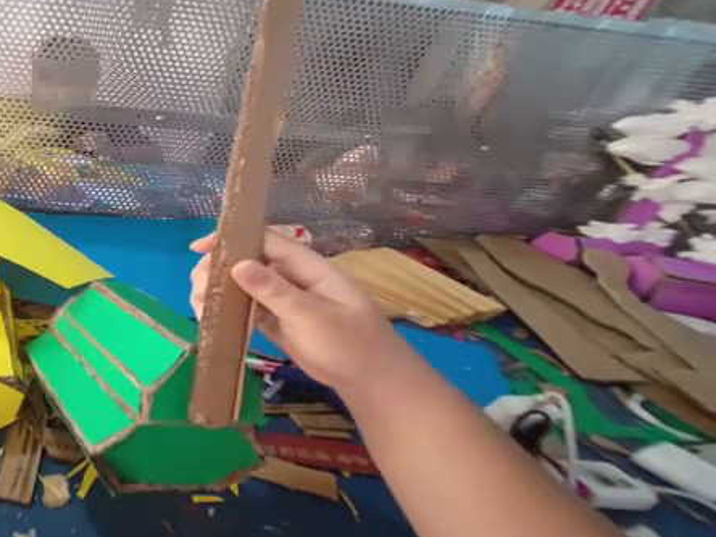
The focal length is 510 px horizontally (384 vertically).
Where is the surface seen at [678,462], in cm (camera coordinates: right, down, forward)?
(23.7, 21.7, 67.7)

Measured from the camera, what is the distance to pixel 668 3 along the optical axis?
2.753 m

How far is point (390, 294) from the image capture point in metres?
0.801

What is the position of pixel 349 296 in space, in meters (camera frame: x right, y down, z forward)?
(-0.004, 0.021, 0.326)

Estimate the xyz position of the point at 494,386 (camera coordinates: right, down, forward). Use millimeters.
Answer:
(118, 158, 693)

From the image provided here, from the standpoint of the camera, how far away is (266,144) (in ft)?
1.014

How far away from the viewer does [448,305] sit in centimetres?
83.4

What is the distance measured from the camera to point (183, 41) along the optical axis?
64.3 centimetres

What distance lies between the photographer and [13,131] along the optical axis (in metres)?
0.578

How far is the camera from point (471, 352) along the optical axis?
76.7 centimetres

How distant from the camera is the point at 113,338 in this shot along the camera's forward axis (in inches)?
14.92

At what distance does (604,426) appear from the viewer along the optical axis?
2.347ft
